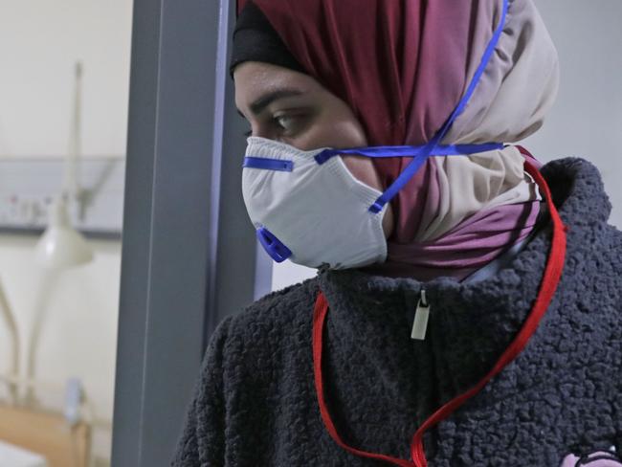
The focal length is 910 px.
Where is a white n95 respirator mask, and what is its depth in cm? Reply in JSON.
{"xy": [311, 208], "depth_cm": 68.0}
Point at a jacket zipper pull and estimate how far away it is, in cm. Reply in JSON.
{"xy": [421, 318], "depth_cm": 65.8}
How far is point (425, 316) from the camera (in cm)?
65.7
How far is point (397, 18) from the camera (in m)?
0.661
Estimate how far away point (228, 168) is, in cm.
93.0
